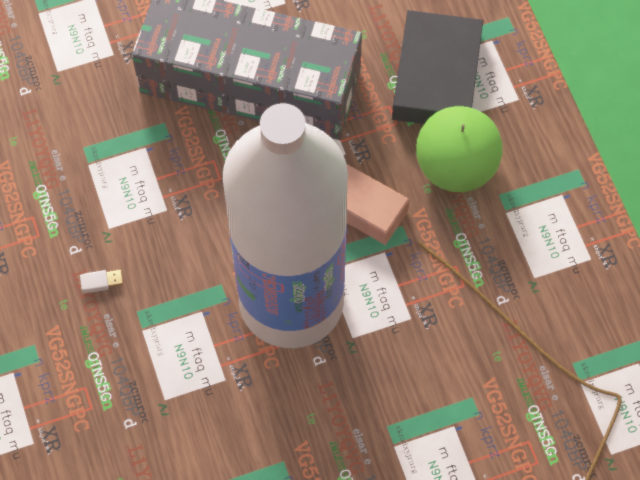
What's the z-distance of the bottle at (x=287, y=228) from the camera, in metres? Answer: Roughly 1.13 m.
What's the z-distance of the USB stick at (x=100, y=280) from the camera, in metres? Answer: Roughly 1.36 m.
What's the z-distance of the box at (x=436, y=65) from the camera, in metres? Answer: Roughly 1.42 m.
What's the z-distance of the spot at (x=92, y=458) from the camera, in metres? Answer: Roughly 1.31 m.
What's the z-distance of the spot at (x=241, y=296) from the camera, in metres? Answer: Roughly 1.30 m.
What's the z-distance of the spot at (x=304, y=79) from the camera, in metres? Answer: Roughly 1.37 m.
